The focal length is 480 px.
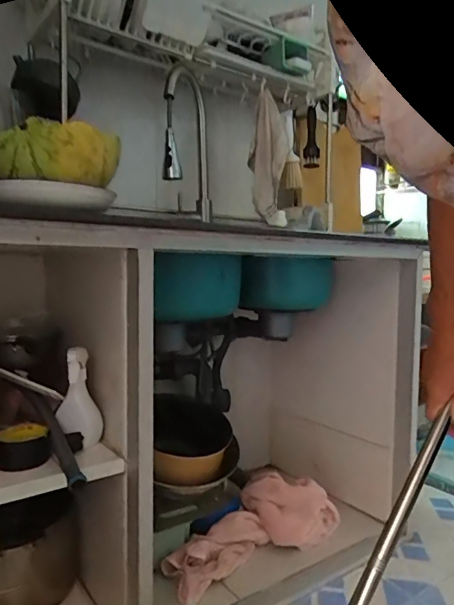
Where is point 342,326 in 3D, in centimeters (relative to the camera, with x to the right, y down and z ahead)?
(39.3, 8.1, 164.6)

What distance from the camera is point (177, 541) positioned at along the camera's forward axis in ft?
3.610

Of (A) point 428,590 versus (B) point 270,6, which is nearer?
(A) point 428,590

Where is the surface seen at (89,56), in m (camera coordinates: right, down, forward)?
(-0.328, -0.585, 1.147)

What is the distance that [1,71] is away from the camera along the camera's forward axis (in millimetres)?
1152

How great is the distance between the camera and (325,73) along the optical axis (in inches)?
59.11

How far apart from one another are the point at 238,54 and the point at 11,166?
3.005 ft

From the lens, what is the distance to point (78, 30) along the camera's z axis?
1.067 m

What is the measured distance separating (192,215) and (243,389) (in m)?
0.592

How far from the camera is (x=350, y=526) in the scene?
1256 millimetres

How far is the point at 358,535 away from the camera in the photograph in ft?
4.032

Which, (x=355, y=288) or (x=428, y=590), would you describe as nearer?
(x=428, y=590)

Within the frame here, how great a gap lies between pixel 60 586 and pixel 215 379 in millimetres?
618

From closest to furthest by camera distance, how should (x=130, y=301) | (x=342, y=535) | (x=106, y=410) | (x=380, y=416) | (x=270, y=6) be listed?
1. (x=130, y=301)
2. (x=106, y=410)
3. (x=342, y=535)
4. (x=270, y=6)
5. (x=380, y=416)

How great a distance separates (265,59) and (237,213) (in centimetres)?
49.0

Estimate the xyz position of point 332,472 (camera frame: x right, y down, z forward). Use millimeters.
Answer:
(318, 513, 1454)

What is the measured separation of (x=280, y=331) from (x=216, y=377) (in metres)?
0.230

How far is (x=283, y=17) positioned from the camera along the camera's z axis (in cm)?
140.3

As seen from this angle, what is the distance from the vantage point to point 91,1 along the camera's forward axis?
1081 mm

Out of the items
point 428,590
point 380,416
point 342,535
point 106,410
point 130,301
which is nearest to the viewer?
point 130,301

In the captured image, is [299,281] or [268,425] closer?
[299,281]

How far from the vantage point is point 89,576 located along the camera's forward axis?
1.000 m

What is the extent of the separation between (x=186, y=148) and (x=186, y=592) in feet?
3.565
